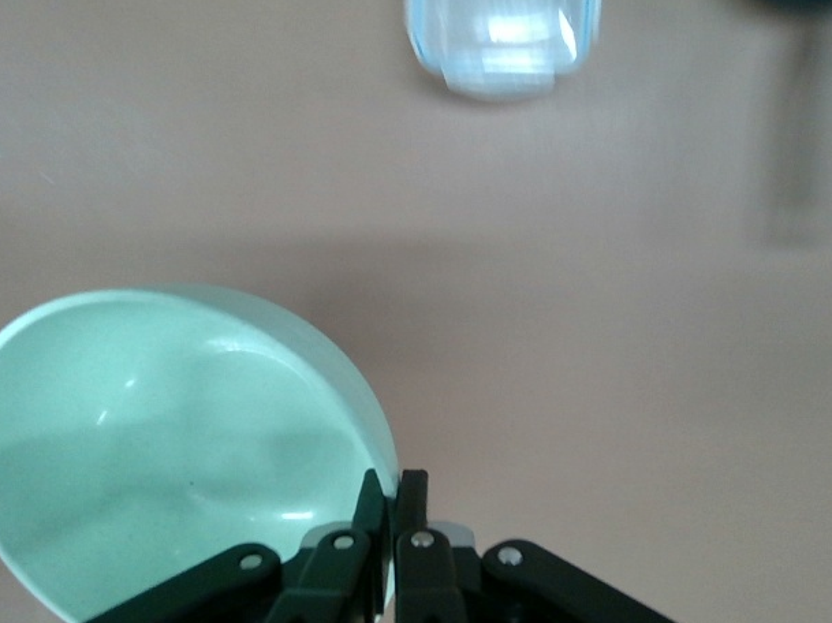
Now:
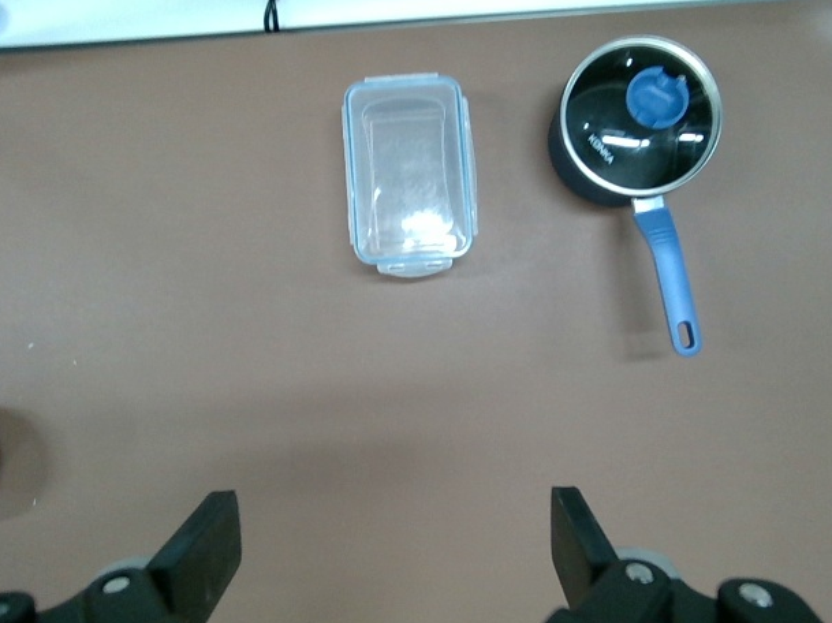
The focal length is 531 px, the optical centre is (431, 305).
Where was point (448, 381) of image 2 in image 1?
[520, 247]
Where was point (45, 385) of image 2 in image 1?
[15, 204]
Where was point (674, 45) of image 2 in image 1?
out of view
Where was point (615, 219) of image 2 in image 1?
[801, 32]
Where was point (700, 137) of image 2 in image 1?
out of view
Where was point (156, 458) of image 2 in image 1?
hidden
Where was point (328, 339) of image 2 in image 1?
[367, 176]
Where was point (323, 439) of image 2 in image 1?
[353, 303]
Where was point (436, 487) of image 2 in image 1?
[488, 375]
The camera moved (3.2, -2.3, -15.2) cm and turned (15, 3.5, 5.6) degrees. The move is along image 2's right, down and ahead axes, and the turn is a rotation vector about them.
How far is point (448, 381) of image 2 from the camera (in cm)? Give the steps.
In image 1: (520, 247)
Lens distortion: small
With the camera's turn undone = (520, 247) rotated by (-15, -3.5, -5.6) degrees = (488, 380)
Parallax in x = 488 - 448 = 40 px
Pixels from centre = 488 - 431 = 57 px
Depth = (focal length * move right - pixels from centre * move ahead) / parallax = (531 * 3.2 - 57 * (-15.2)) / 40 = (1699.2 - (-866.4)) / 40 = 2565.6 / 40 = 64.1 cm
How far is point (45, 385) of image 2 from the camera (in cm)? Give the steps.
In image 1: (15, 204)
Lens distortion: small
With the camera's turn undone = (15, 204) rotated by (-15, -3.5, -5.6) degrees = (-39, 387)
Parallax in x = -39 - 45 = -84 px
Pixels from centre = -39 - 431 = -470 px
Depth = (focal length * move right - pixels from centre * move ahead) / parallax = (531 * 3.2 - (-470) * (-15.2)) / (-84) = (1699.2 - 7144) / (-84) = -5444.8 / (-84) = 64.8 cm
